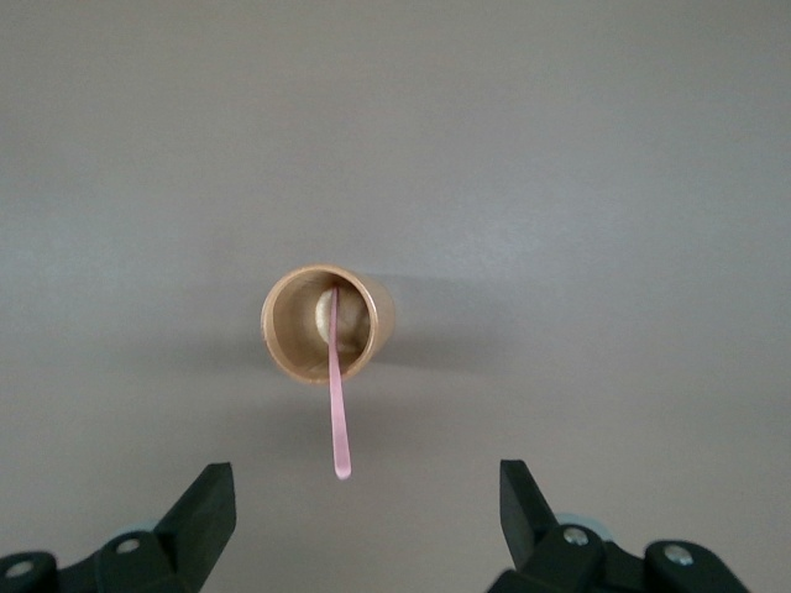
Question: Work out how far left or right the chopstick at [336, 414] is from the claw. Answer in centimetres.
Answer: Left by 2.5 cm.

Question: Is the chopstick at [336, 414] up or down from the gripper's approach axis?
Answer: Down.

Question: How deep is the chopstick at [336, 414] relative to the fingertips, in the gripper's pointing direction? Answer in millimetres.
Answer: 124 mm.

